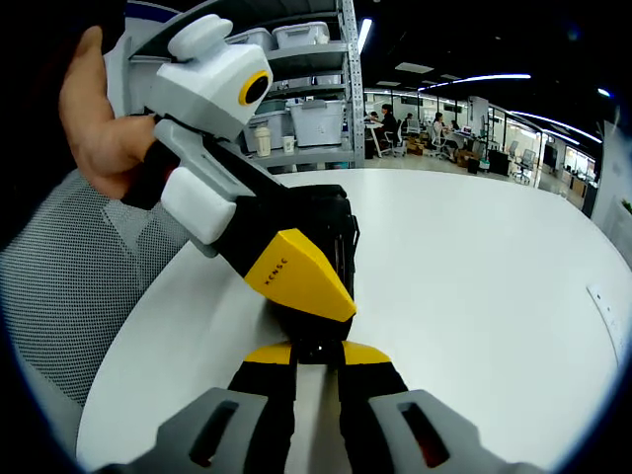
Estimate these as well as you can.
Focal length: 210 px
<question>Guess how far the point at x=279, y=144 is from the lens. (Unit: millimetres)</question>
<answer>1075 millimetres</answer>
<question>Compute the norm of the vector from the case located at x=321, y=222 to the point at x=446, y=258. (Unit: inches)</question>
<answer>6.2 inches</answer>
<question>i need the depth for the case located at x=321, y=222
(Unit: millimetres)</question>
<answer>106 millimetres</answer>
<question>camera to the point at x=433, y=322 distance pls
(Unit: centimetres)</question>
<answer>13.1 centimetres</answer>
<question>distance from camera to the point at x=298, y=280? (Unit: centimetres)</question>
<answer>8.1 centimetres</answer>
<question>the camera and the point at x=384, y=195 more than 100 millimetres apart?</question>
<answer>yep</answer>
